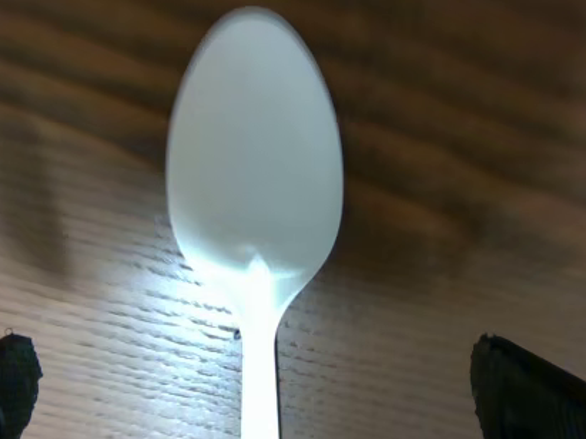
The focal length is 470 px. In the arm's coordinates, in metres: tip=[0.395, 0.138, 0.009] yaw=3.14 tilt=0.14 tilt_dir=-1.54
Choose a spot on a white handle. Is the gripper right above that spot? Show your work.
White handle: pixel (260, 432)
Spot straight below the gripper: (245, 312)
Gap right in the image ≈ 0.004 m
Gap up in the image ≈ -0.040 m
Image right, in the arm's axes = (cos(yaw), sin(yaw)) = (cos(3.14), sin(3.14)) = (-1.000, 0.002)
Image up, in the arm's axes = (-sin(yaw), cos(yaw)) = (-0.002, -1.000)
Move = gap right * image right + gap up * image up = 0.004 * (-1.000, 0.002) + (-0.040) * (-0.002, -1.000) = (-0.004, 0.040) m
Target = tip + move = (0.395, 0.138) + (-0.004, 0.040) = (0.391, 0.178) m
Distance to move = sqrt((-0.004)^2 + 0.040^2) = 0.040 m
Lined up (within 0.02 m)? 0.040 >= 0.02, so no
